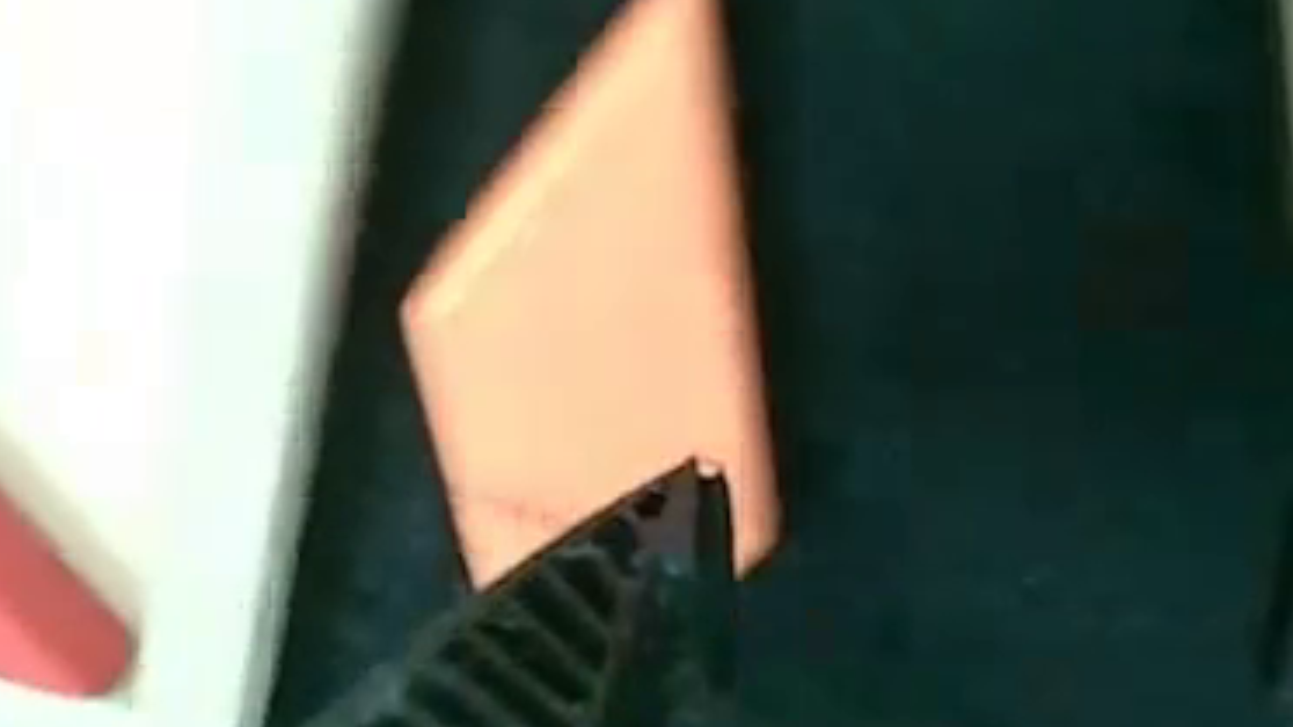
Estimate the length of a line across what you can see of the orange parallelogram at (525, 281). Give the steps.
Real size ≈ 2.7 cm
Endpoints: (404, 296), (749, 256)
Size in pixels = √((749 − 404)² + (296 − 256)²) = 347 px
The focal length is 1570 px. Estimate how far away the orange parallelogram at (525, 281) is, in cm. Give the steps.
Depth = focal length × real size / size in pixels = 1570 × 2.7 / 347 = 12.2 cm
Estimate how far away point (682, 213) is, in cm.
11.4
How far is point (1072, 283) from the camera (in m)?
0.124
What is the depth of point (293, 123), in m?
0.115
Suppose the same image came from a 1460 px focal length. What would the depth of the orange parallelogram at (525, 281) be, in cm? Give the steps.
Depth = focal length × real size / size in pixels = 1460 × 2.7 / 347 = 11.4 cm
